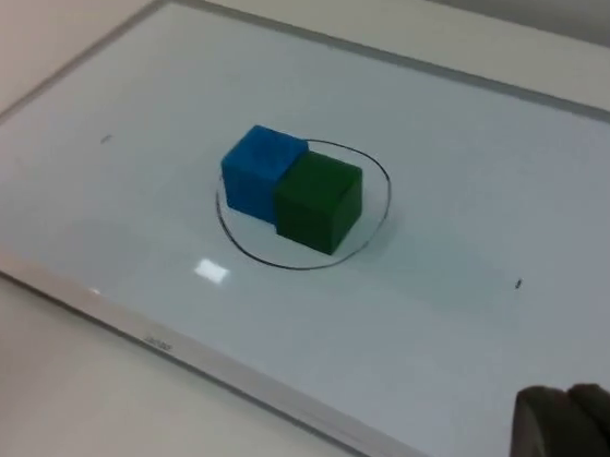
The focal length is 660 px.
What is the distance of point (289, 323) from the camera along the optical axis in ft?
1.50

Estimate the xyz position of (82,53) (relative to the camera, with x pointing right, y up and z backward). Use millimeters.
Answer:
(-230, 180, -701)

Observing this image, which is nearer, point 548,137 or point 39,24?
point 548,137

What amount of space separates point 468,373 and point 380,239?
12.9cm

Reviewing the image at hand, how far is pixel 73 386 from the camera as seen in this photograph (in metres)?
0.43

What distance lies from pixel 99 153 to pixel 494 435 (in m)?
0.40

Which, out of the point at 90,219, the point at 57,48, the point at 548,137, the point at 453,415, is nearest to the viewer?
the point at 453,415

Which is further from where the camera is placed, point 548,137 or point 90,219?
point 548,137

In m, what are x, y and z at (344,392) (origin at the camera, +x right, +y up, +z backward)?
(0.025, -0.104, -0.420)

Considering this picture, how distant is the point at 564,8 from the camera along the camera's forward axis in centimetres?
72.1

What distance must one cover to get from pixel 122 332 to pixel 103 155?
195mm

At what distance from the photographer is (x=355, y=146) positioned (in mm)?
586

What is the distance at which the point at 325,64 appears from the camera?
67.6 centimetres

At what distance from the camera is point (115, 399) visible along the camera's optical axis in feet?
1.40

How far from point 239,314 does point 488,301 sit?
0.574ft

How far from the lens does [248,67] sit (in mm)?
678

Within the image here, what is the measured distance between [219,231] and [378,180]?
0.14 m

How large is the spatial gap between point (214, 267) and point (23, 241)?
0.511ft

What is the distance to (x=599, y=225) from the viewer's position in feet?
1.68

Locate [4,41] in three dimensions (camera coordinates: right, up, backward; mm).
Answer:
(-322, 200, -731)

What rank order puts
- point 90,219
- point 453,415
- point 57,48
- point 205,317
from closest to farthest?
1. point 453,415
2. point 205,317
3. point 90,219
4. point 57,48

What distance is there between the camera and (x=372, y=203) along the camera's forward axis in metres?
0.54

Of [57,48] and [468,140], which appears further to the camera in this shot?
[57,48]
